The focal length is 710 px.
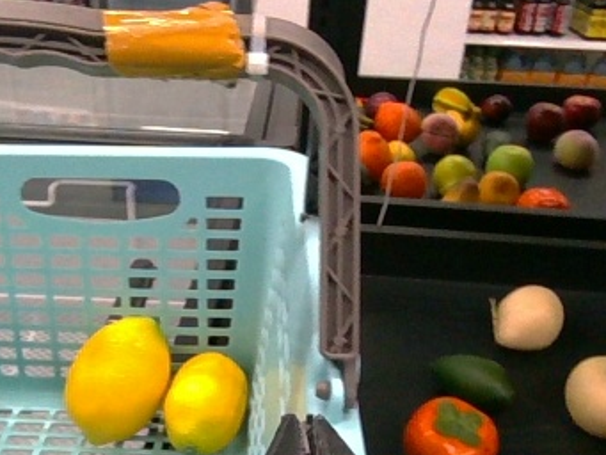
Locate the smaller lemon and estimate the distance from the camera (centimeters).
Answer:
(207, 402), 44.6 centimeters

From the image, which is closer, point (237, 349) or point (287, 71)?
point (287, 71)

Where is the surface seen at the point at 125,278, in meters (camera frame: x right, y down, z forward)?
(-0.124, 0.035, 0.484)

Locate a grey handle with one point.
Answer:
(338,212)

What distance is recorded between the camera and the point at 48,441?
47.3 centimetres

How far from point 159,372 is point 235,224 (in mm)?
112

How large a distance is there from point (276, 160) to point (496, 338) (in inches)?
21.36

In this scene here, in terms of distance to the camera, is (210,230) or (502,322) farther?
(502,322)

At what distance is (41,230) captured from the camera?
470mm

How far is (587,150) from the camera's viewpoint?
1.449 metres

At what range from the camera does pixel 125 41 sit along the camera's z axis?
0.793 feet

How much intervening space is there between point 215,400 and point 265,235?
11.3 centimetres

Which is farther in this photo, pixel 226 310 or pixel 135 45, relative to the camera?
pixel 226 310

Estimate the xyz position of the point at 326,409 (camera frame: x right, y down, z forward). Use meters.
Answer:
(0.008, 0.063, 0.245)

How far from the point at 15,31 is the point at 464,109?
4.831 feet

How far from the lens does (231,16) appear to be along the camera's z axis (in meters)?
0.255

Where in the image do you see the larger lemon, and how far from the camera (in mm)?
(118, 379), 444 mm

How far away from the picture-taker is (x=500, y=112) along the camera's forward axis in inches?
66.16

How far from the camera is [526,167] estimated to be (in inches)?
53.61

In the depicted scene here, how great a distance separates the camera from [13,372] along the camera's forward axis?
0.504 metres
